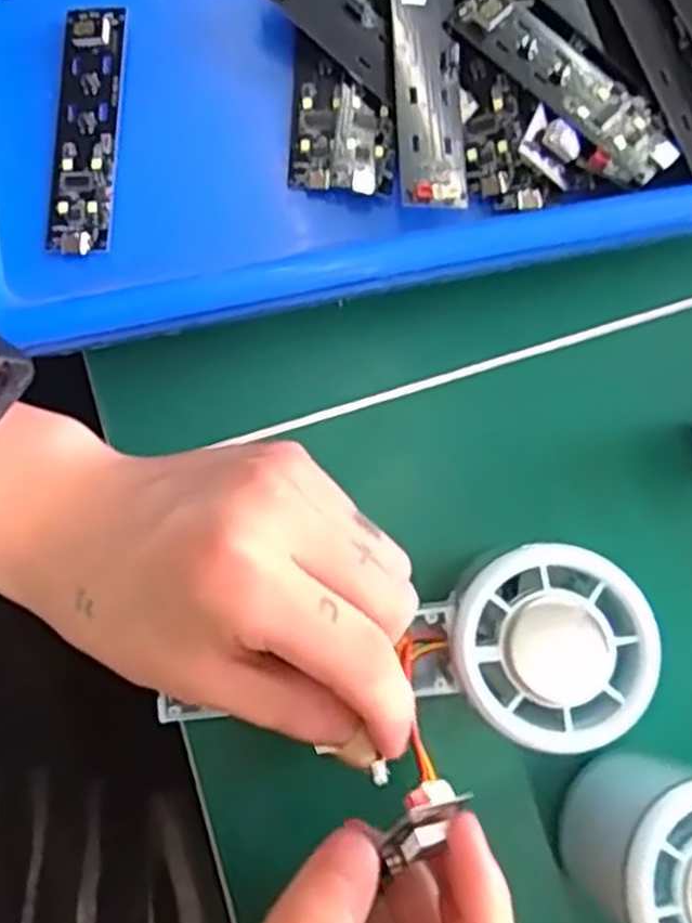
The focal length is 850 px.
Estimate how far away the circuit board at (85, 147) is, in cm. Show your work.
Edge pixels: (96, 7), (76, 256)
Actual size: about 8.9 cm
Size in pixels = sqrt((96 - 76)^2 + (256 - 7)^2) = 250 px
Depth = focal length * actual size / size in pixels = 850 * 8.9 / 250 = 30.3 cm
